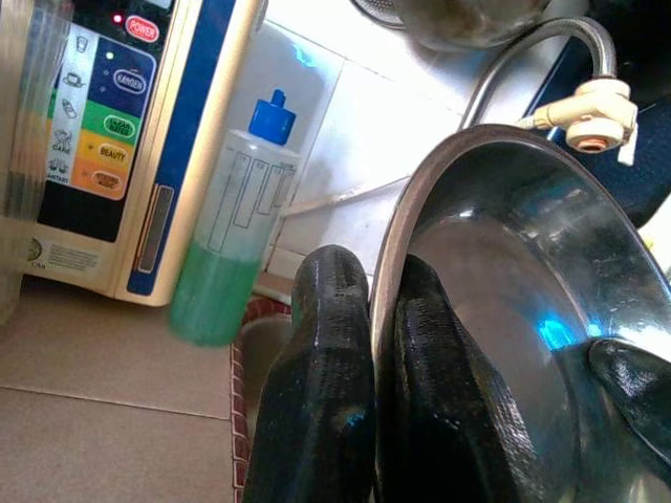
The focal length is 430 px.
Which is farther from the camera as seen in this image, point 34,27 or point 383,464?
point 34,27

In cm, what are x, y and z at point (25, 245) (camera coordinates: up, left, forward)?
(0.4, 20.6, 27.5)

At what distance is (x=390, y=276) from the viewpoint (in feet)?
0.262

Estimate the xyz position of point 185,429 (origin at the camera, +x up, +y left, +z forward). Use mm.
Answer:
(-109, 95, 259)

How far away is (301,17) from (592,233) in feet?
1.256

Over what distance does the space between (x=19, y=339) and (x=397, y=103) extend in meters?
0.429

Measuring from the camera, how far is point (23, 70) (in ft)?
0.749

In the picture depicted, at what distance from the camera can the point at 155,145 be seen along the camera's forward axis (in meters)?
0.280

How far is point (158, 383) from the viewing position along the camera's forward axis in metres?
0.285

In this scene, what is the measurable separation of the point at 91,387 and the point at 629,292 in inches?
11.70

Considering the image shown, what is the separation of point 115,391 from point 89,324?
7.1 cm

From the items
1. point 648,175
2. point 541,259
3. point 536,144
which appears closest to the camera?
point 536,144

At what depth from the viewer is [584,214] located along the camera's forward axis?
0.178 meters

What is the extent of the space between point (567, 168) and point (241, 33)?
21.4cm

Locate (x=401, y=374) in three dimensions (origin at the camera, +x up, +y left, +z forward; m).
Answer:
(-0.019, -0.010, 0.066)

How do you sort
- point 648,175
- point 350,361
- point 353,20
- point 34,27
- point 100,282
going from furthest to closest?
point 648,175
point 353,20
point 100,282
point 34,27
point 350,361

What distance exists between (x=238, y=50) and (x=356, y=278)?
0.245 meters

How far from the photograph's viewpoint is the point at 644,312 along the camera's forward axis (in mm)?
182

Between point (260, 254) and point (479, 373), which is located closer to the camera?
point (479, 373)

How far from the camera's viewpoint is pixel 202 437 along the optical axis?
259 millimetres

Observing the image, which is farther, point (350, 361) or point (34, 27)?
point (34, 27)

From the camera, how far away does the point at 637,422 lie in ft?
0.527

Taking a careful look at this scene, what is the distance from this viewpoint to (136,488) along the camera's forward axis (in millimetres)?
211
